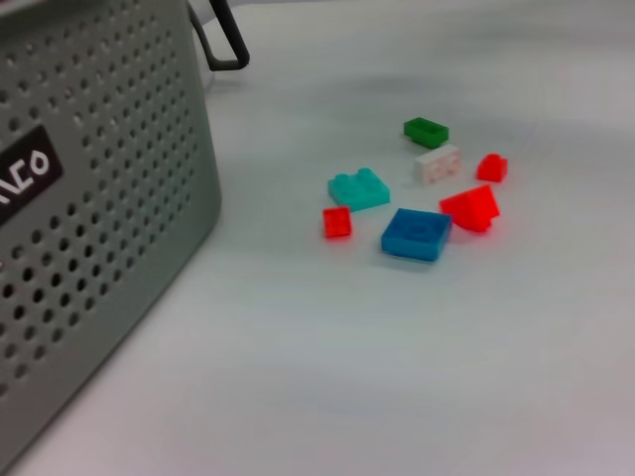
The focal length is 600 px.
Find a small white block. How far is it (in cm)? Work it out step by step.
Position in the image: (438, 164)
Edges: (415, 174), (459, 155)
Size in the image = sqrt((459 - 415)**2 + (174 - 155)**2) = 48 px
Real size ~ 3.2 cm
Depth = focal length * real size / size in the image = 600 * 3.2 / 48 = 40.0 cm
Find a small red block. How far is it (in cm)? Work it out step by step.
Position in the image: (335, 217)
Edges: (335, 207), (339, 237)
Size in the image = sqrt((339 - 335)**2 + (237 - 207)**2) = 30 px
Real size ~ 1.7 cm
Depth = focal length * real size / size in the image = 600 * 1.7 / 30 = 34.0 cm
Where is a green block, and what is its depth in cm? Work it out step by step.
Position in the image: (427, 133)
Edges: (403, 125), (445, 140)
Size in the image = sqrt((445 - 403)**2 + (140 - 125)**2) = 45 px
Real size ~ 3.3 cm
Depth = focal length * real size / size in the image = 600 * 3.3 / 45 = 44.0 cm
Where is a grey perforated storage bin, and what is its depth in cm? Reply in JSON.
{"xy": [102, 94], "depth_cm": 25.7}
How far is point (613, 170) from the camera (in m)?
0.384
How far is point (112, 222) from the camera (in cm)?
27.0
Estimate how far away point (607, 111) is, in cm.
45.5
